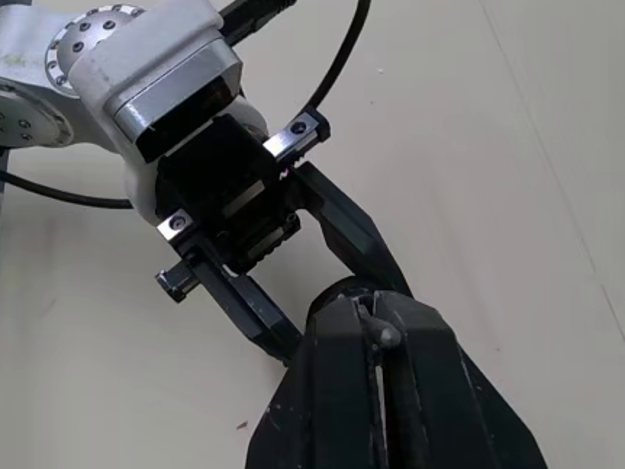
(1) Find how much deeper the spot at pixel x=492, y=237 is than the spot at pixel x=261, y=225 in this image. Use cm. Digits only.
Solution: 13.3
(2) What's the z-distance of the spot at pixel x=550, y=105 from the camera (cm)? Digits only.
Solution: 43.5
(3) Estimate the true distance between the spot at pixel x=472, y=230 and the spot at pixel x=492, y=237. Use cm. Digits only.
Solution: 1.4
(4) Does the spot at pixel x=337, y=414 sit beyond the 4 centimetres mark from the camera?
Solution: Yes
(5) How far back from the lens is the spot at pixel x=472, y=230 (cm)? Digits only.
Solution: 38.6
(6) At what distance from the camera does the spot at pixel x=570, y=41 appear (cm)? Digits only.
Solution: 46.4
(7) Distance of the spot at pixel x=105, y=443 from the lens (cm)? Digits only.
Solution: 33.4
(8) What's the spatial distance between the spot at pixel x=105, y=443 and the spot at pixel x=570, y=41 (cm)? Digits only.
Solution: 45.2
